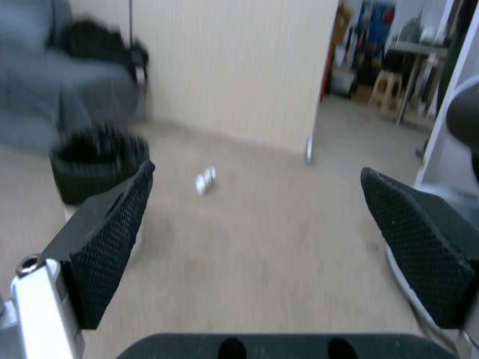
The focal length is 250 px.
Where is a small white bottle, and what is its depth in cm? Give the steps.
Pixel: (205, 180)
Edges: (196, 189), (215, 170)
Apparent span = √((215 − 196)² + (189 − 170)²) = 27 px
Actual span ≈ 13.1 cm
Distance from the camera = focal length × actual span ÷ apparent span = 250 × 13.1 ÷ 27 = 121.3 cm
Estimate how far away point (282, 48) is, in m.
1.574
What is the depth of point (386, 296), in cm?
78.9
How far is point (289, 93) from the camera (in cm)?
164.5
